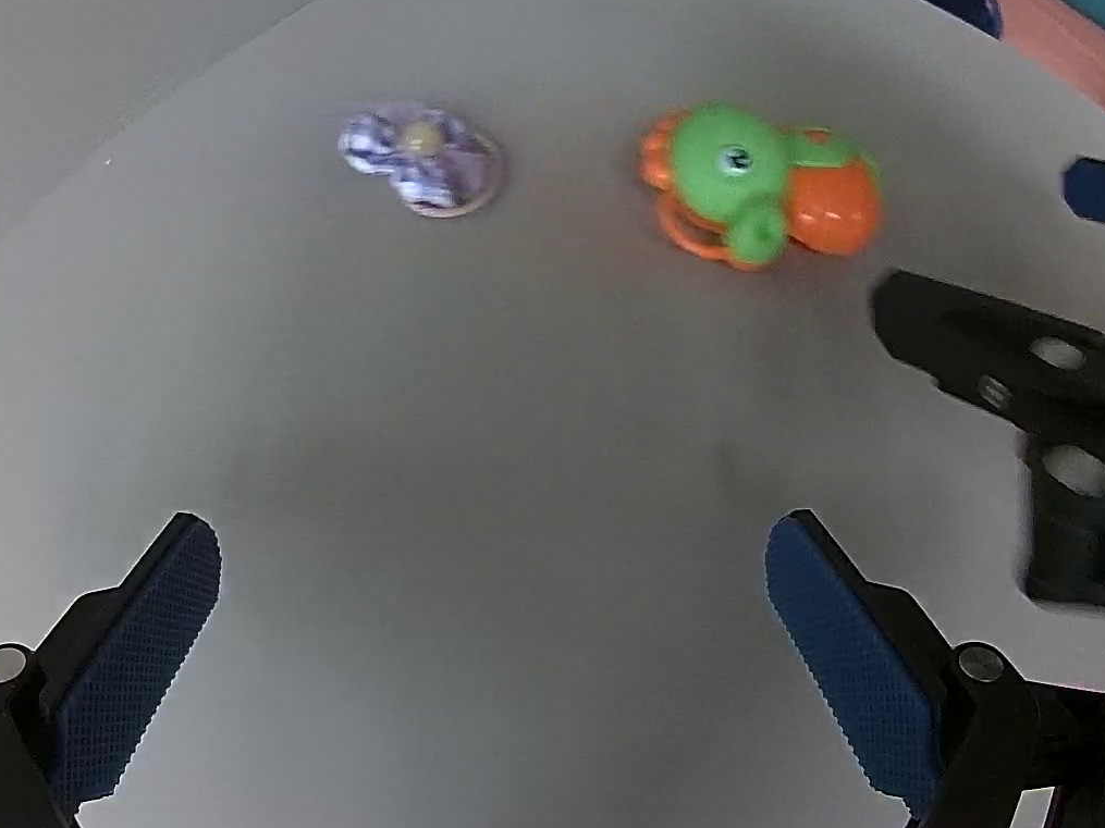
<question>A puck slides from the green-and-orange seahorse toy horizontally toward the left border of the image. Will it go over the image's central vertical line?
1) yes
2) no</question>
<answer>1</answer>
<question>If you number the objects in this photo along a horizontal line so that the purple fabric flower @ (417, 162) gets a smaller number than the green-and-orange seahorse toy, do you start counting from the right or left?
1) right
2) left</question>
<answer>2</answer>
